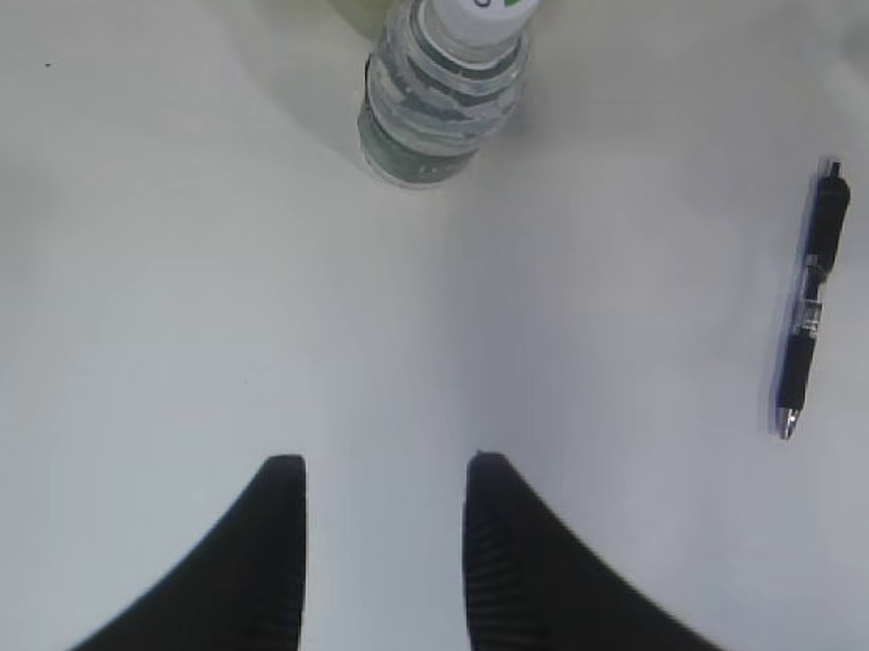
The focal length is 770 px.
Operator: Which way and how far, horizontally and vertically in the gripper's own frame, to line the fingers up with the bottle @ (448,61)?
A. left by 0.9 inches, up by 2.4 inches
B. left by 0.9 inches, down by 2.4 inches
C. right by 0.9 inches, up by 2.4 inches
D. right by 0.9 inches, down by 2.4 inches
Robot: C
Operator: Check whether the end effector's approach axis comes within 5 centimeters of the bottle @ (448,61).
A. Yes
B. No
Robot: B
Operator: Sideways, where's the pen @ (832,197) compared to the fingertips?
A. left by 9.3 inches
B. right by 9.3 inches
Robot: B
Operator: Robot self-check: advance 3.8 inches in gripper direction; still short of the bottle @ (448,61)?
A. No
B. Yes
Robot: B
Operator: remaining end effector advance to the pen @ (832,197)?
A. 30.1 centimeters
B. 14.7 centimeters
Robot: A
